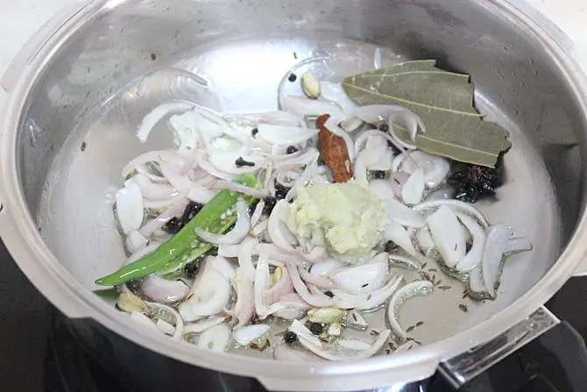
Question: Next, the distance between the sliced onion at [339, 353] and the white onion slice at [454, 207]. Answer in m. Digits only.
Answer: 0.081

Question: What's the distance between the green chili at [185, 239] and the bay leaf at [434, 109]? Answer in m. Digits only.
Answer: 0.120

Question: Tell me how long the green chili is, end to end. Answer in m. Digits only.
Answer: 0.070

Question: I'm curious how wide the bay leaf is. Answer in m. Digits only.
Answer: 0.034

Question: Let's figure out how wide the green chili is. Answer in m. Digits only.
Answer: 0.012

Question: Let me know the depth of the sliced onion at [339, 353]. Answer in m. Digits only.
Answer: 0.396

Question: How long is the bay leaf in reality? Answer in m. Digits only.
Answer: 0.068

